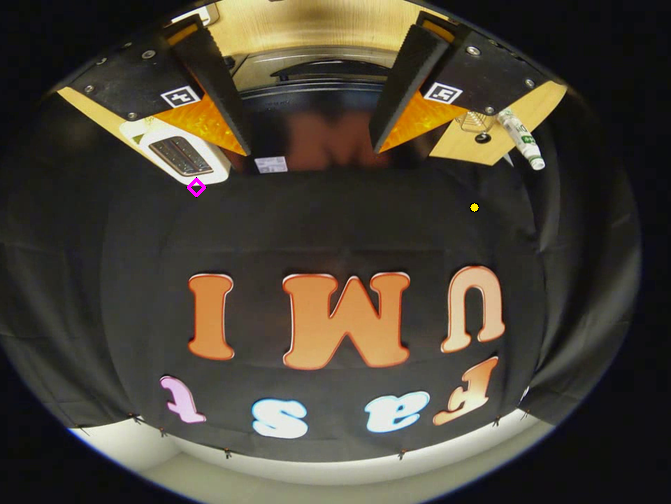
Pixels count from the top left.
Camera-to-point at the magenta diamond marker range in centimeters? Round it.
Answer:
62 cm
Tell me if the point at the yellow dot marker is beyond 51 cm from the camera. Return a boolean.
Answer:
true
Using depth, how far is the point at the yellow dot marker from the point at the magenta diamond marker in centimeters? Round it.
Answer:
95 cm
